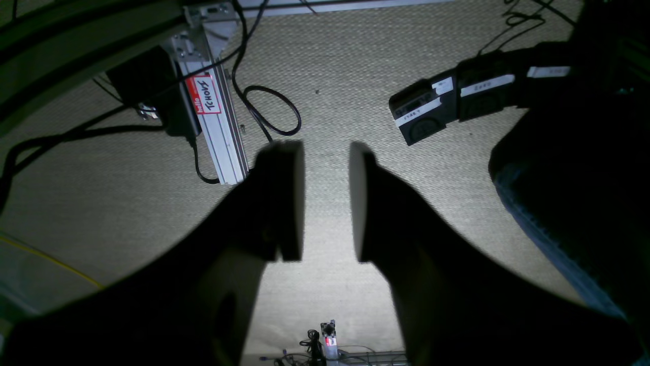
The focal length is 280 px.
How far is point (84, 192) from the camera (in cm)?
81.8
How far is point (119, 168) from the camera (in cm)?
77.3
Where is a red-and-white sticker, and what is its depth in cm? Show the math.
Position in the image: (201, 88)
Edges: (191, 99), (216, 91)
Span in the image = sqrt((216 - 191)^2 + (99 - 91)^2) = 26 px
Real span: about 5.5 cm
Distance from the camera = focal length * real span / span in the image = 280 * 5.5 / 26 = 59.2 cm
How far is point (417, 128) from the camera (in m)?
0.628
